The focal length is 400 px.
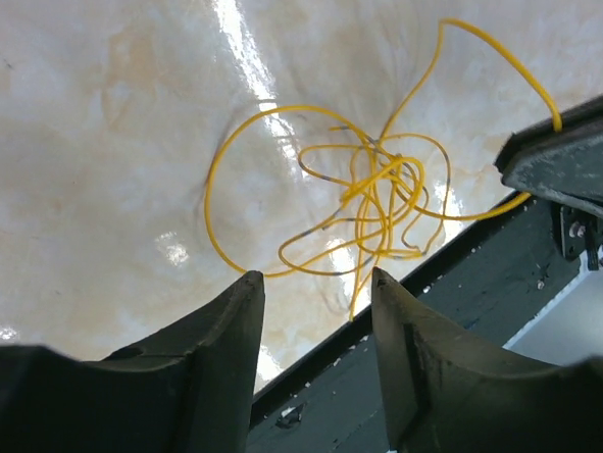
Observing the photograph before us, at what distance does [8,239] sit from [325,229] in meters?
0.136

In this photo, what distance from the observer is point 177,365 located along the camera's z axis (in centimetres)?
6.3

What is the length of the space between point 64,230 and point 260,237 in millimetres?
82

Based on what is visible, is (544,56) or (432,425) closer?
(432,425)

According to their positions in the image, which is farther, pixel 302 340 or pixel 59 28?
pixel 302 340

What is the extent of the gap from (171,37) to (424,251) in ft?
0.615

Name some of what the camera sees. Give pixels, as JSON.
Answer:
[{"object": "cables", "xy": [375, 203]}]

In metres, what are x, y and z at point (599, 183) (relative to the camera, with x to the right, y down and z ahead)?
(0.093, -0.014, 0.120)

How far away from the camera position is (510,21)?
8.75 inches

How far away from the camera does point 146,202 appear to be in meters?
0.165

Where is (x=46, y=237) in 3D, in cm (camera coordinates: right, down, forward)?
(-9.7, 0.4, 15.2)

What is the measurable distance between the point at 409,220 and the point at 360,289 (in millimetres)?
51

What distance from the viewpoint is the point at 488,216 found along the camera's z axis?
269 mm

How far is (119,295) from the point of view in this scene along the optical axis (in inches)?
6.81

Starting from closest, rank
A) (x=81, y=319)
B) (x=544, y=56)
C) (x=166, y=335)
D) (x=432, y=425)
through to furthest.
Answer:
(x=432, y=425), (x=166, y=335), (x=81, y=319), (x=544, y=56)

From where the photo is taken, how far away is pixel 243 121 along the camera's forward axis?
172 mm

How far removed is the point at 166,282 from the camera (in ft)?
0.594

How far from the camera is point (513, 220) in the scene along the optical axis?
0.286 m
